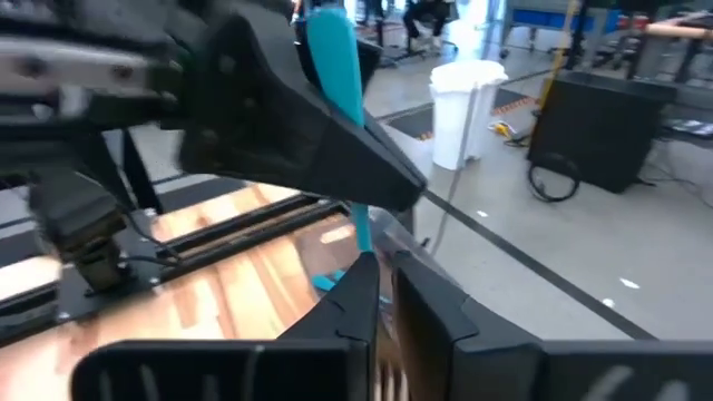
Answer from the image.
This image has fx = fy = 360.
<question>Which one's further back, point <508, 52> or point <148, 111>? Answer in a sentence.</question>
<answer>From the camera's viewpoint, the farther of point <508, 52> and point <148, 111> is point <508, 52>.</answer>
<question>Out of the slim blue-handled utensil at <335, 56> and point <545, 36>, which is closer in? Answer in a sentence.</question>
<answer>Between the slim blue-handled utensil at <335, 56> and point <545, 36>, the one more in the foreground is the slim blue-handled utensil at <335, 56>.</answer>
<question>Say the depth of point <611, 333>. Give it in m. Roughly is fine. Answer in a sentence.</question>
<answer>The distance between the lens and point <611, 333> is 1.31 m.</answer>
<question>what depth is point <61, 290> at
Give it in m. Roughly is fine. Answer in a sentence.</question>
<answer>Looking through the camera, point <61, 290> is about 0.48 m away.</answer>
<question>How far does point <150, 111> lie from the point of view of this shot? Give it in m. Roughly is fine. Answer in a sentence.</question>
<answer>The photo places point <150, 111> at a depth of 0.12 m.</answer>
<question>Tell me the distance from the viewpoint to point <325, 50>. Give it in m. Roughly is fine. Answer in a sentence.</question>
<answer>Seen from the camera, point <325, 50> lies at a depth of 0.11 m.</answer>
